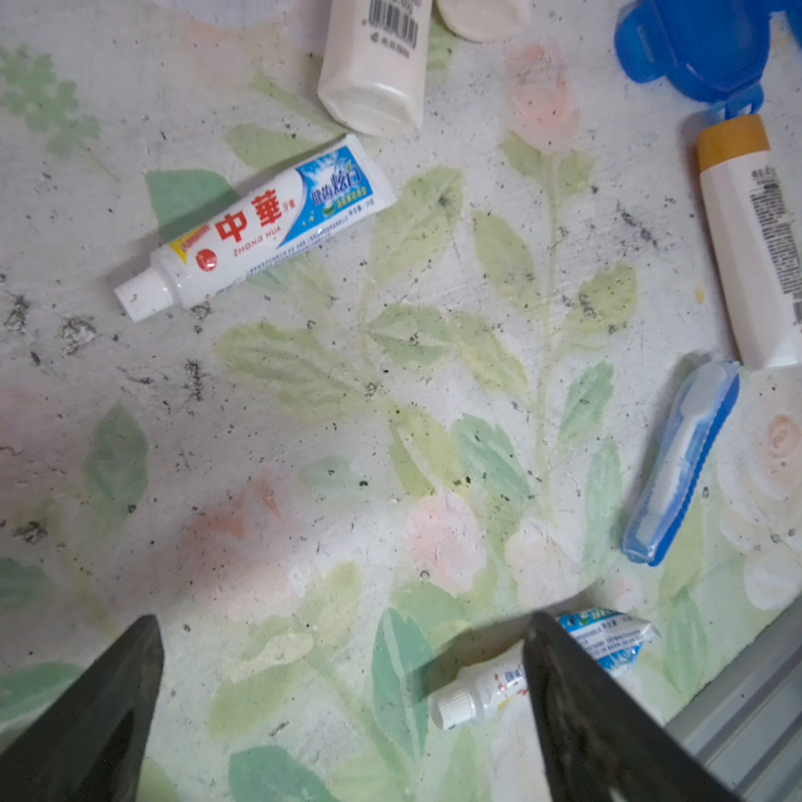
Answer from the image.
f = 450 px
Need to know how long the white bottle at 766,293 is before moving on. Give it in m. 0.116 metres
Is it the white bottle at 766,293 or the toothpaste tube at 320,196 that's closer to the camera? the toothpaste tube
Let me know the depth of the blue lid at 699,43. Give it in m. 0.234 metres
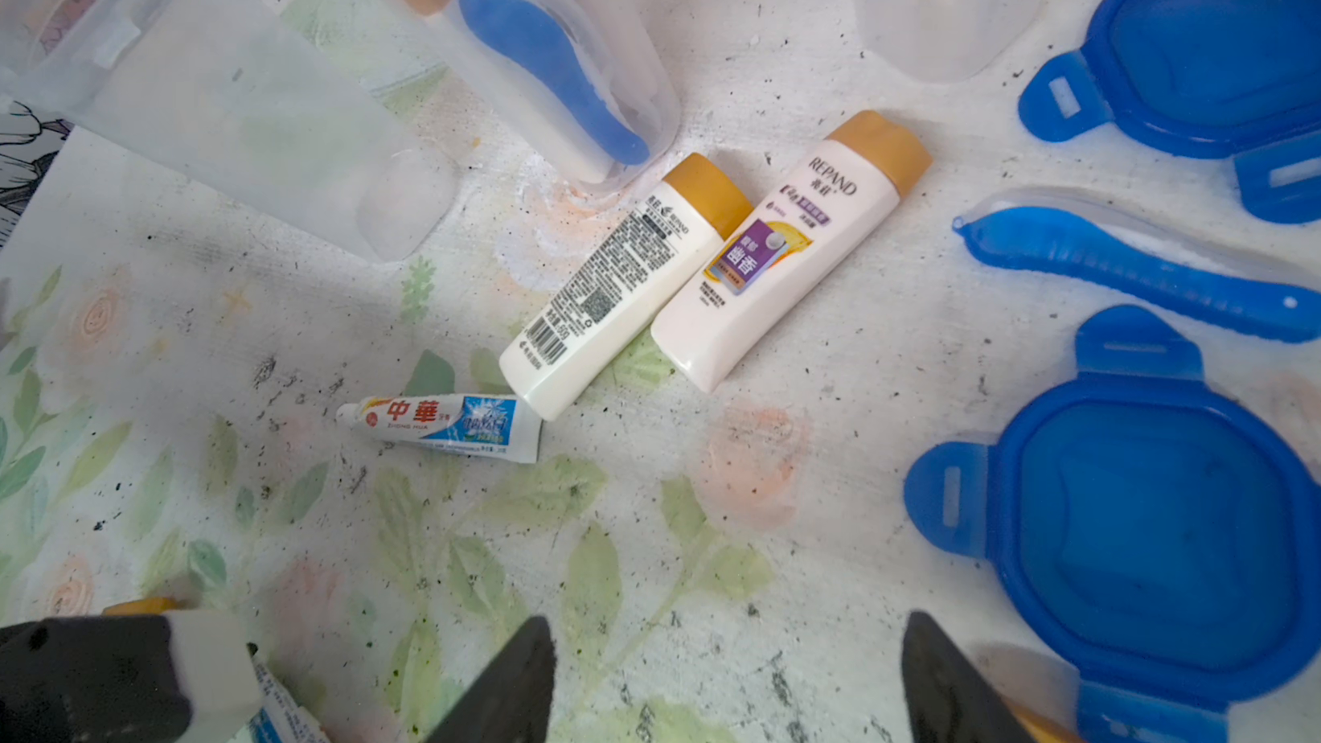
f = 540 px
Let me know the depth of the white bottle at 837,194. Give it in m. 0.201 metres
